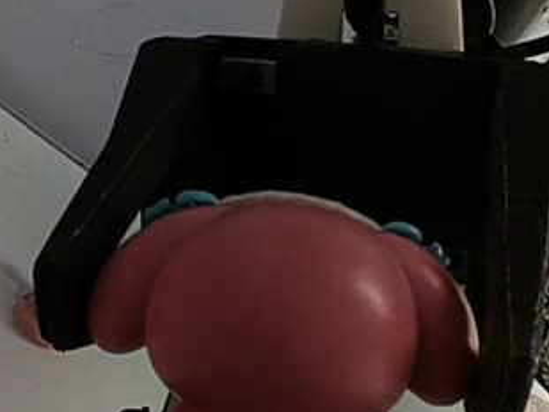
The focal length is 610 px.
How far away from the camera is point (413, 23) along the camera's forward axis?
150mm

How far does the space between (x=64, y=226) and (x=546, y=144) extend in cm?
8.4

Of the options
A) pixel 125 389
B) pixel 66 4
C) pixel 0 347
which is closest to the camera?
pixel 0 347

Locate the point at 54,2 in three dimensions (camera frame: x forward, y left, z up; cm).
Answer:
(67.1, 26.9, 24.3)

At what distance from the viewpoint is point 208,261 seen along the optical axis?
7.6 cm

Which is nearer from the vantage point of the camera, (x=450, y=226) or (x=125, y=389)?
(x=450, y=226)

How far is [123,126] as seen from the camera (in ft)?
0.361

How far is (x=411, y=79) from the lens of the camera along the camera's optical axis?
0.431ft

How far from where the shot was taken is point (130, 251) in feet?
0.287

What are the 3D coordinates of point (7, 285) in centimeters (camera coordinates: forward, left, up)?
(48.8, 22.9, -7.3)

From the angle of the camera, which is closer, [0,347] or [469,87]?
[469,87]

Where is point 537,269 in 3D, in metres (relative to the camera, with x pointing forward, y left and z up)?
(0.084, -0.039, -0.010)

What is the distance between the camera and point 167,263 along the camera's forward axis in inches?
3.22

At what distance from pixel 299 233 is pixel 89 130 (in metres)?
0.707

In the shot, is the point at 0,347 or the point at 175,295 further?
the point at 0,347

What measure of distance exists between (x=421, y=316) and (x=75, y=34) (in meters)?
0.696

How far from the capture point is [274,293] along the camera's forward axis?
0.073m

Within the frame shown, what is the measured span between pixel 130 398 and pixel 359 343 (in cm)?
45.9

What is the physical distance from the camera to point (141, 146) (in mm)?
105

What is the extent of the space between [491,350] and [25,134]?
68.9cm

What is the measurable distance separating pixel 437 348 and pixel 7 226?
0.539m

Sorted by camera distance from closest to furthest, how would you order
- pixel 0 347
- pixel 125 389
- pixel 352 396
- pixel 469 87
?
pixel 352 396 < pixel 469 87 < pixel 0 347 < pixel 125 389

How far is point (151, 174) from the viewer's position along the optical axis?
10.8 centimetres
